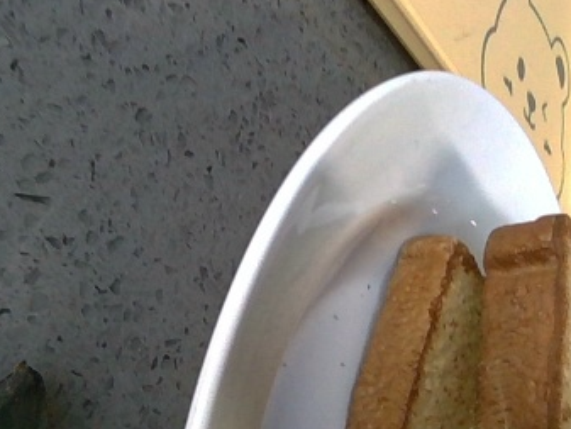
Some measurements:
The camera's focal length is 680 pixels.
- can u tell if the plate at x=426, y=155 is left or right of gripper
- right
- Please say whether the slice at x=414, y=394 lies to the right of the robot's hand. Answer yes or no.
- yes
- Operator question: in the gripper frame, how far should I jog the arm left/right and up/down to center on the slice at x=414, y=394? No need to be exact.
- right by 3 centimetres, then down by 4 centimetres
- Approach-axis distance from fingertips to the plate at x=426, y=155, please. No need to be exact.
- 7 centimetres
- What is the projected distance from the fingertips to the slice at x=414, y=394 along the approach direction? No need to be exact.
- 4 centimetres
